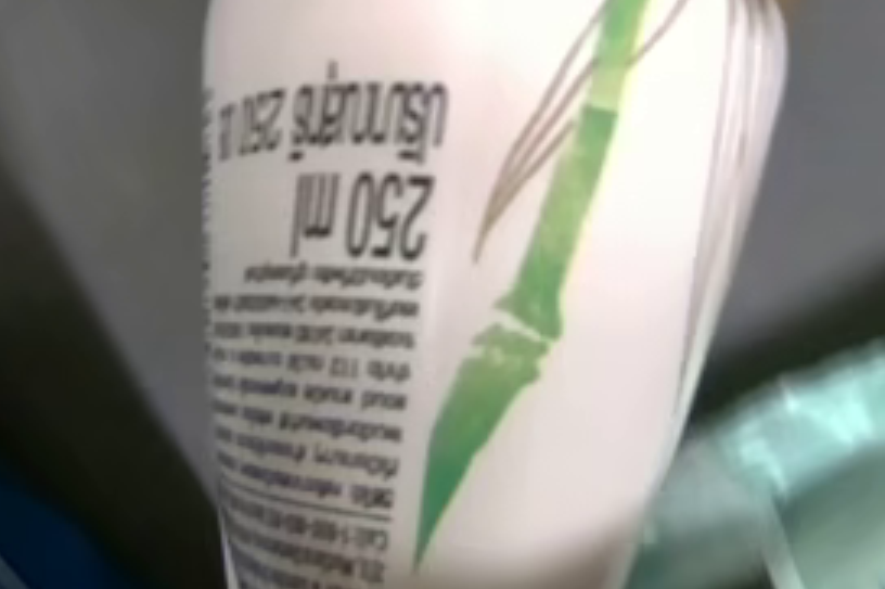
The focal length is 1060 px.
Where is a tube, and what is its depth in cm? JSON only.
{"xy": [496, 56], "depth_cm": 7.0}
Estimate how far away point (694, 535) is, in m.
0.12
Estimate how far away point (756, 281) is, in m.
0.13
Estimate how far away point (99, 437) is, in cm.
13.1
